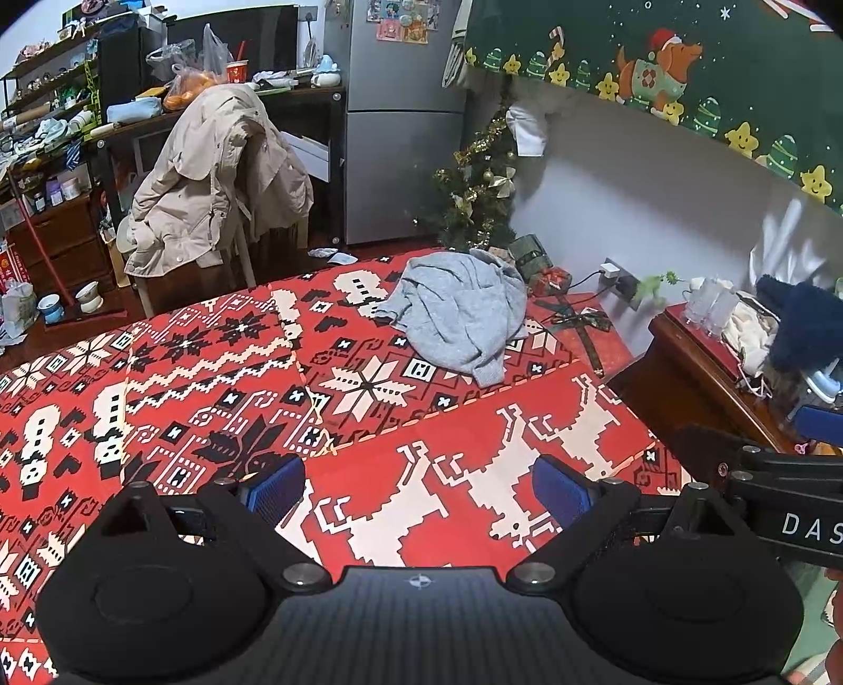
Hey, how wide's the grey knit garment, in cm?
17.7 cm
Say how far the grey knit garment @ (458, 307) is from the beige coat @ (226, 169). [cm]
70.5 cm
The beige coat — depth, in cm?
76.8 cm
